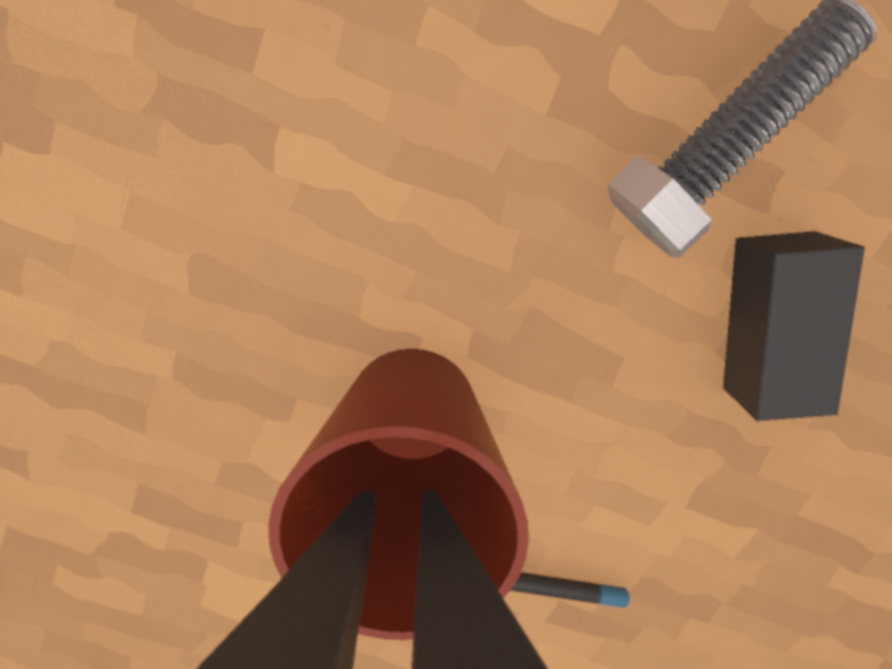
### Which way and how far, horizontally and vertically, to line the fingers up with the block located at (790, 324)?
Right 12.7 cm, then up 3.4 cm

### On which side, left or right, of the fingers is the bolt located at (740, 127)?
Right

### What's the straight-line gap from fingertip to the cup located at (399, 478)?
7.4 cm

### left/right + up/down from the gripper's centerline to pixel (777, 611)
Right 16.7 cm, then down 11.6 cm

### Which way is pixel (800, 94) from the fingertips, left or right, and how far?
Right 11.8 cm

